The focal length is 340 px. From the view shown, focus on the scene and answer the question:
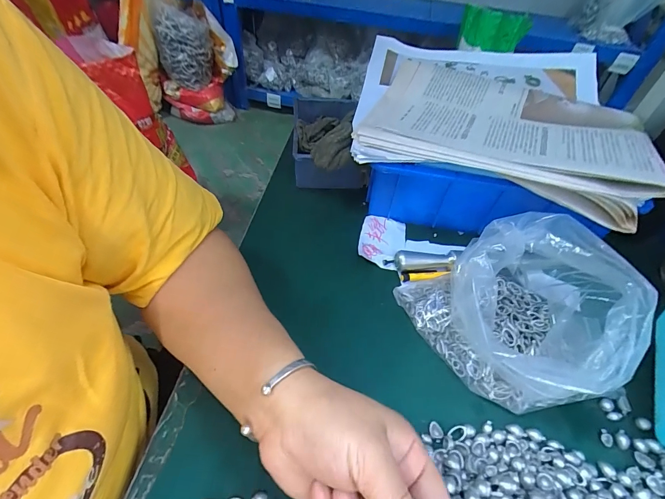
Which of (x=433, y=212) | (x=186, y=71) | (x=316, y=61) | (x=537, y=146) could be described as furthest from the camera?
(x=316, y=61)

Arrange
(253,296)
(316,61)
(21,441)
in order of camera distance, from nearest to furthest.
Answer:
(21,441) < (253,296) < (316,61)

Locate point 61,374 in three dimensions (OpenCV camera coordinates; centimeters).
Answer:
(-13.7, 6.3, 17.1)

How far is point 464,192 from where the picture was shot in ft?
1.197

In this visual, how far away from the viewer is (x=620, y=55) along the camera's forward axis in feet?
4.171

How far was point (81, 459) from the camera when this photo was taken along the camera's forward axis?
187mm

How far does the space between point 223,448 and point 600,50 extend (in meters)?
1.756

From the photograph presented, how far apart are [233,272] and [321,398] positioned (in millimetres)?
136

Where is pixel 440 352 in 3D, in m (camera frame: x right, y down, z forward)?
(0.097, 0.093, 0.308)

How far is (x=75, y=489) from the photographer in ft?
0.609

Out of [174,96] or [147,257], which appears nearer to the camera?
[147,257]

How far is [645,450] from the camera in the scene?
26.7cm

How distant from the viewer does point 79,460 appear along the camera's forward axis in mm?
186

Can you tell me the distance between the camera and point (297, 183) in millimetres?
446

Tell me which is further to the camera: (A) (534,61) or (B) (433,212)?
(A) (534,61)

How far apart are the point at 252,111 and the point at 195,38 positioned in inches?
22.32

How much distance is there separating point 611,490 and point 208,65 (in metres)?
2.820

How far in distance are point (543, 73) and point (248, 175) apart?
1537 millimetres

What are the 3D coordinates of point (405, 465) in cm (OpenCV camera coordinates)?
(3.9, 11.7, 18.3)

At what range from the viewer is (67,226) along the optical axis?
167 millimetres

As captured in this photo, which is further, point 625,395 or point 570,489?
point 625,395

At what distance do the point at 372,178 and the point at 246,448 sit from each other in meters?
0.281

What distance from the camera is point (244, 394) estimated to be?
212 mm
